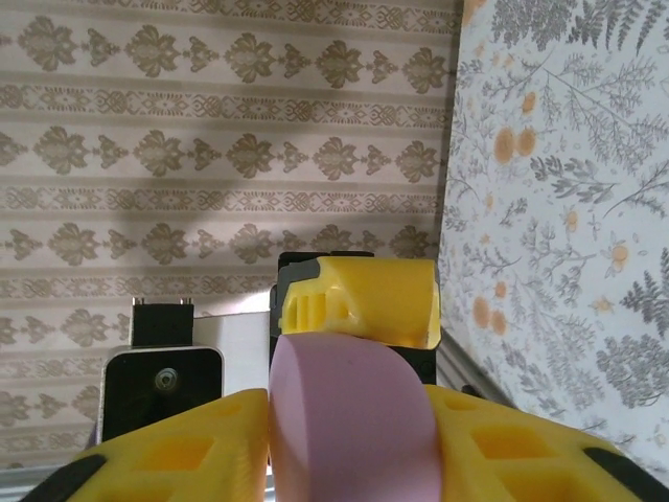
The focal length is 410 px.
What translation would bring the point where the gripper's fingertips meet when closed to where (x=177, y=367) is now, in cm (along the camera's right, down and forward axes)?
(-5.9, 0.7, 5.4)

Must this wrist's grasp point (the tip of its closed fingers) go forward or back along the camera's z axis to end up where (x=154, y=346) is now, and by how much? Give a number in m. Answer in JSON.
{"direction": "forward", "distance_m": 0.056}

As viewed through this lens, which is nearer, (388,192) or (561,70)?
(561,70)

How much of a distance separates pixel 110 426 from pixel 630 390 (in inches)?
13.34

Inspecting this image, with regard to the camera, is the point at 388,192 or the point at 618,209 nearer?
the point at 618,209

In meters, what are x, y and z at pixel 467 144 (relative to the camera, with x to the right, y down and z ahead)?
(0.174, -0.141, 0.542)

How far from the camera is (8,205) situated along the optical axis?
23.75 inches

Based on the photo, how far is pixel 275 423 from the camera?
8.5 centimetres

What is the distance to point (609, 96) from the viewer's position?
0.315 m

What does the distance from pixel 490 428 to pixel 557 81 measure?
39.6 cm

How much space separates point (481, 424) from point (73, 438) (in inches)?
34.02

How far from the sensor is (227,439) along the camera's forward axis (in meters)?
0.068

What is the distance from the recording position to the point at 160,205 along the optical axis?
0.635 meters

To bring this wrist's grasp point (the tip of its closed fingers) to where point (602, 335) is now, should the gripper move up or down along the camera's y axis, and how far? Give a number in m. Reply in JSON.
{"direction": "down", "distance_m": 0.032}

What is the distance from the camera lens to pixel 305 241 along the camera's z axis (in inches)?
27.01

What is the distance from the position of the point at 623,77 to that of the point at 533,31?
5.41 inches

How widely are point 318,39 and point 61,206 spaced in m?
0.464

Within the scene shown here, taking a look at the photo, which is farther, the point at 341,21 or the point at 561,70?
the point at 341,21

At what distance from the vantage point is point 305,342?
0.088 meters

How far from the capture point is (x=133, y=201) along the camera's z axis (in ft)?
2.058

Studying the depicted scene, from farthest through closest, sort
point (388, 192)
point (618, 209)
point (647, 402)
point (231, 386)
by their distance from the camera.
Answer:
1. point (388, 192)
2. point (618, 209)
3. point (647, 402)
4. point (231, 386)

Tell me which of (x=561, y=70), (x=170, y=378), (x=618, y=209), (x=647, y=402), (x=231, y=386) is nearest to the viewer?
(x=170, y=378)

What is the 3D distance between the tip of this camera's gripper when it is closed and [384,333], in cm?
2.1

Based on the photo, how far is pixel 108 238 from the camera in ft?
2.087

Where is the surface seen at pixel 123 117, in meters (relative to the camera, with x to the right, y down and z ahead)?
(-0.314, -0.195, 0.594)

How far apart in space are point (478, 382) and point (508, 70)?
375 mm

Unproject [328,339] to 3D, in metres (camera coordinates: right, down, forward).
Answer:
(-0.002, 0.020, 0.090)
